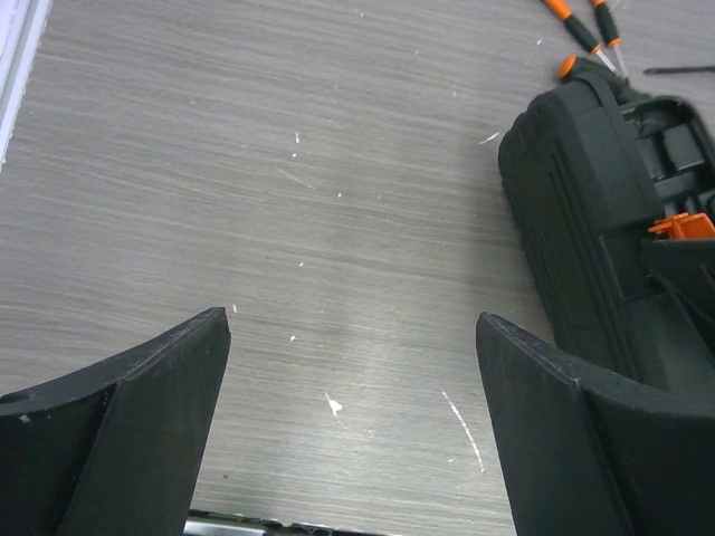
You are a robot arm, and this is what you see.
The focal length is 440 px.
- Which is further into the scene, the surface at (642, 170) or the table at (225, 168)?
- It would be the table at (225, 168).
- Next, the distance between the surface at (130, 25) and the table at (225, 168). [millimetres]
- The distance is about 163 mm.
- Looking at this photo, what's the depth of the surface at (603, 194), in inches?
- Looks like 10.2 in.
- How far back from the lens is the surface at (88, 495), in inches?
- That's 2.9 in.
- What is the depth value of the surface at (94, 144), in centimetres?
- Roughly 38.4 cm from the viewpoint.
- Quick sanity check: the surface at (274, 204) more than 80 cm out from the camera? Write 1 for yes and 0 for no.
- 0
